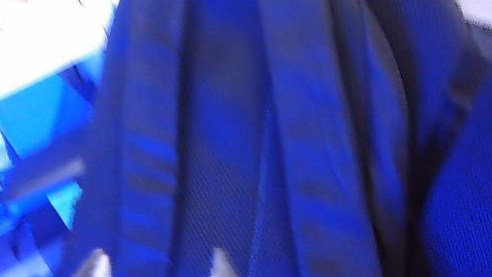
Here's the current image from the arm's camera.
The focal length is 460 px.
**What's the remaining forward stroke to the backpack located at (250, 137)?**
Around 25.9cm forward.

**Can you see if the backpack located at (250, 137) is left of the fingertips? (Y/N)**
N

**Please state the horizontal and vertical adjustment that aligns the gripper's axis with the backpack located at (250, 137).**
It's 4.3cm right and 18.0cm down.

